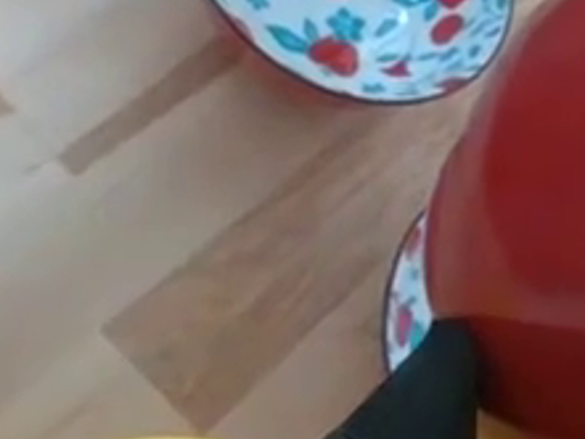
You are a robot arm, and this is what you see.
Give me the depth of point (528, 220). 9.0 cm
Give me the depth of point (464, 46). 30.8 cm
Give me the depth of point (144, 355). 28.5 cm
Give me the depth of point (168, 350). 28.7 cm
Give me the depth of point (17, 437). 26.7 cm
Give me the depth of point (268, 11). 32.4 cm
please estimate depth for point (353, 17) 33.7 cm
